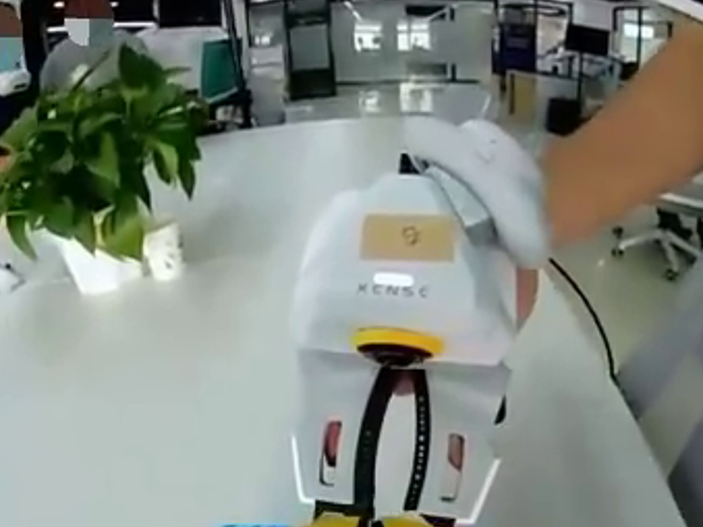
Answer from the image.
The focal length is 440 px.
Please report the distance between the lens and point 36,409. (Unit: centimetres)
36.4 centimetres.

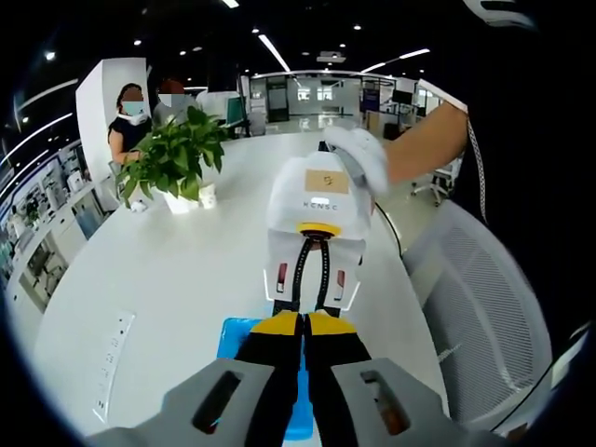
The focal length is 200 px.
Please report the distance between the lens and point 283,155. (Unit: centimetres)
101.1 centimetres.

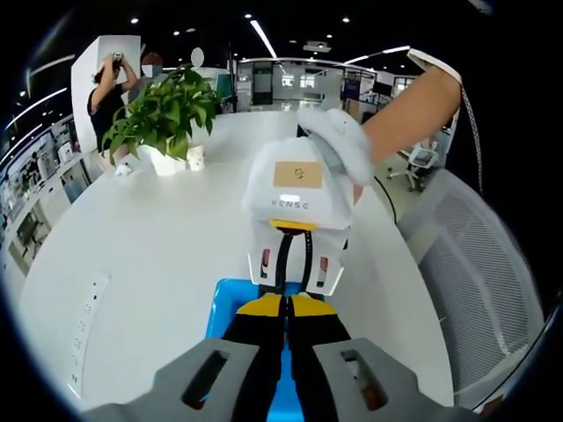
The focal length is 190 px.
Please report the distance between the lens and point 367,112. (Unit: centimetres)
390.2 centimetres.

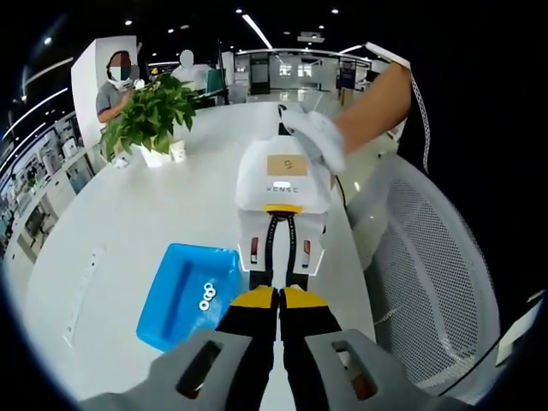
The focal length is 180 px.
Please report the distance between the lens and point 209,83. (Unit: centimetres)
127.1 centimetres.

